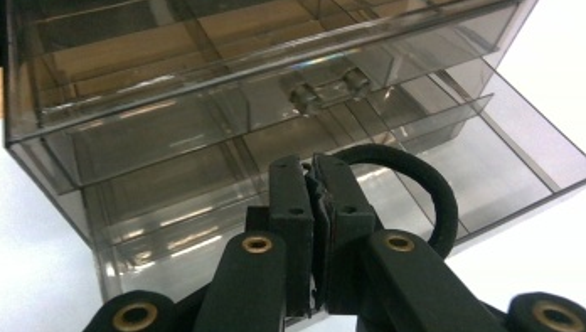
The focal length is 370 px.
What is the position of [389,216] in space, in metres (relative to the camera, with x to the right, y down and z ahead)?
(0.058, 0.030, 0.222)

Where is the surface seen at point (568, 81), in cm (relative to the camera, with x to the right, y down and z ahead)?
(22.5, -6.9, 31.3)

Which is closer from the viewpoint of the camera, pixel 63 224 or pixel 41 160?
pixel 41 160

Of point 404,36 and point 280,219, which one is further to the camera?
point 404,36

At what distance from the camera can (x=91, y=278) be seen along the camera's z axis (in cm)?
18.7

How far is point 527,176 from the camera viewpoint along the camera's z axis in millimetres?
249

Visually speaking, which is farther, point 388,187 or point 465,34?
point 388,187

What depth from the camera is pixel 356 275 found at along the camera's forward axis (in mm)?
81

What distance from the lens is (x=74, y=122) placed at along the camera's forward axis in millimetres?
114

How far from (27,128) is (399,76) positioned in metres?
0.16

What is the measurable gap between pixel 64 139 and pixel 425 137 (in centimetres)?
20.2

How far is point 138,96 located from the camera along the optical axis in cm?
12.2

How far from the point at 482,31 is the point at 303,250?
164 millimetres

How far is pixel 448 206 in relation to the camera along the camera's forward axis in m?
0.10

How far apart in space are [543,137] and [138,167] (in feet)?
0.65

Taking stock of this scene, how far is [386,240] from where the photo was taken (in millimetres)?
75

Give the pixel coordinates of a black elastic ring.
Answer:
(410, 169)

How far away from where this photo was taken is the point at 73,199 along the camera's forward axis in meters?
0.14
